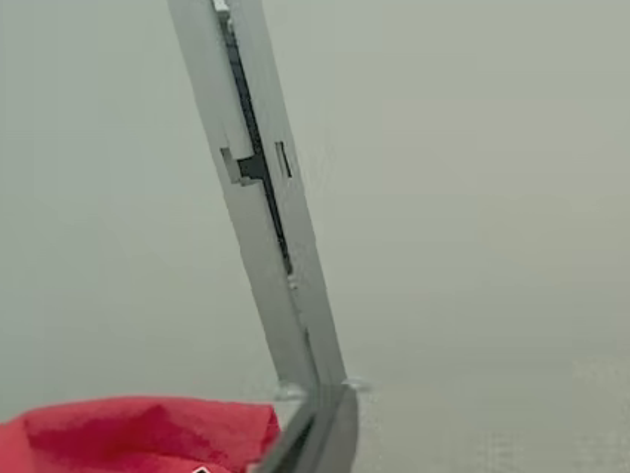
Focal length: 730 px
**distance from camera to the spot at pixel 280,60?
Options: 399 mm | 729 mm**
729 mm

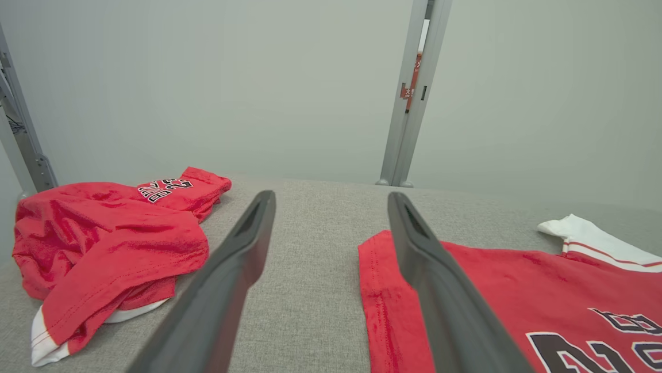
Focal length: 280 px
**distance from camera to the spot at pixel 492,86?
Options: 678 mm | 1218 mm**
678 mm

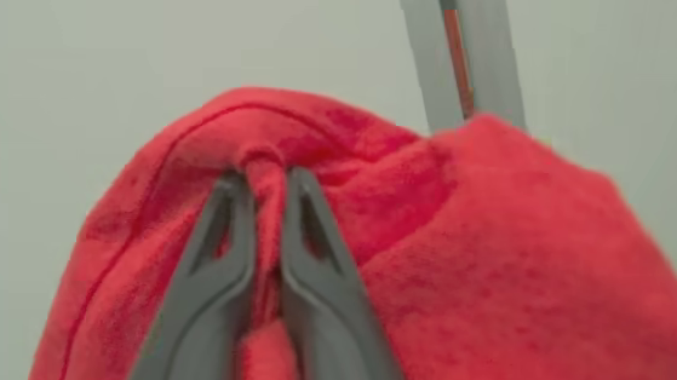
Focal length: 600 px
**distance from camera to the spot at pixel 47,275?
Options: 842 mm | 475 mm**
475 mm

